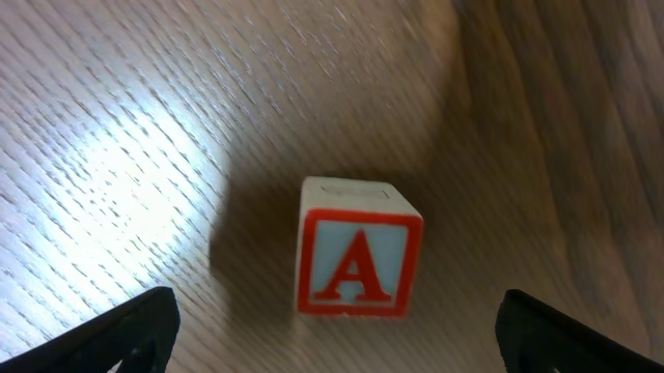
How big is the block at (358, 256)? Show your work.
Real span ≈ 3.9 cm
Edges: (354, 315), (364, 182)
Span in the image = sqrt((364 - 354)^2 + (315 - 182)^2) = 133 px
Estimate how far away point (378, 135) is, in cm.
10.8
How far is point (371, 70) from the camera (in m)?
0.102
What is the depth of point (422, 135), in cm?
10.9
